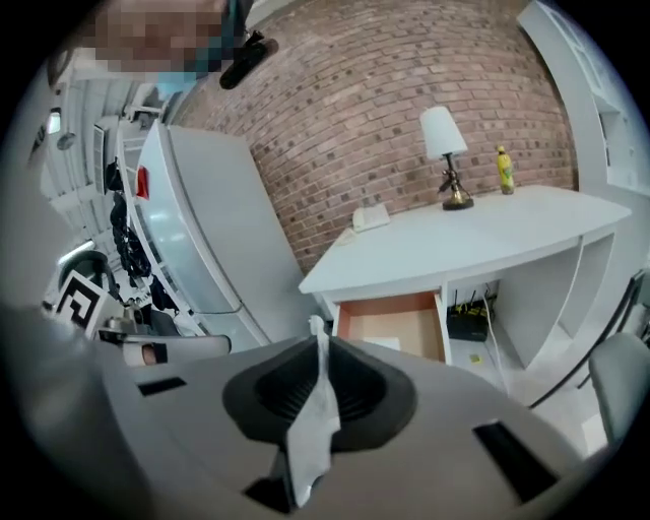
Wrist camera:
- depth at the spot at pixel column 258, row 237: 74 cm
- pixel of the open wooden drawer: column 393, row 322
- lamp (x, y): column 441, row 137
